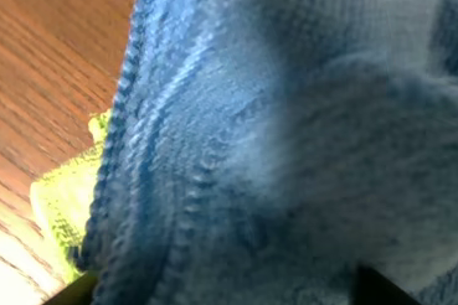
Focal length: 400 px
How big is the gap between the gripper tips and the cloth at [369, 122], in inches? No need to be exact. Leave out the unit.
2

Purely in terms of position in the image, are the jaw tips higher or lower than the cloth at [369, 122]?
lower

